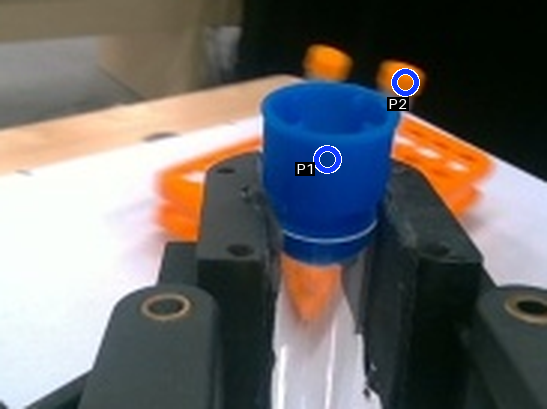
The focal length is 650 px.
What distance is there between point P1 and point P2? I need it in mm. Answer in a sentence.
Measured point to point, point P1 and point P2 are 305 mm apart.
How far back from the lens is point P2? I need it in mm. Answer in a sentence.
The image puts point P2 at a depth of 378 mm.
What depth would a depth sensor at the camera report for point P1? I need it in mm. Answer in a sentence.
The distance from the camera to point P1 comes out to 87 mm.
